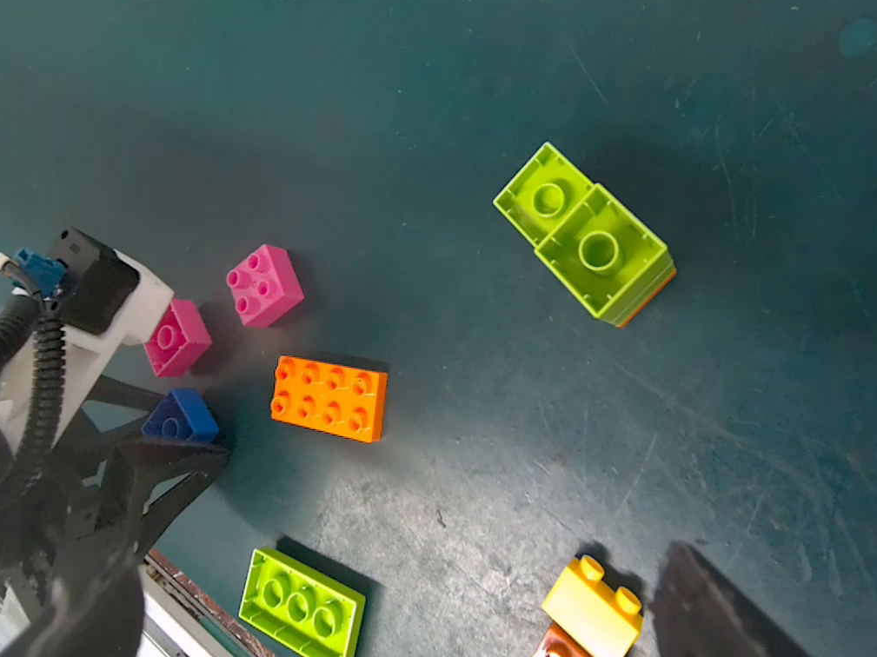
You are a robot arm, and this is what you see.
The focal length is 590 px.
- Would a robot be mistaken if it reported that the lime green brick at pixel (x=548, y=186) appears left of the blue lego brick at pixel (x=195, y=421) in the camera image?
- Yes
- Which of the lime green brick at pixel (x=548, y=186) or the blue lego brick at pixel (x=195, y=421) leaves more empty space between itself and the bottom of the image?
- The lime green brick
- If the frame were rotated by one half-turn, where would the blue lego brick at pixel (x=195, y=421) sit relative to the lime green brick at pixel (x=548, y=186), left or right?
- Right
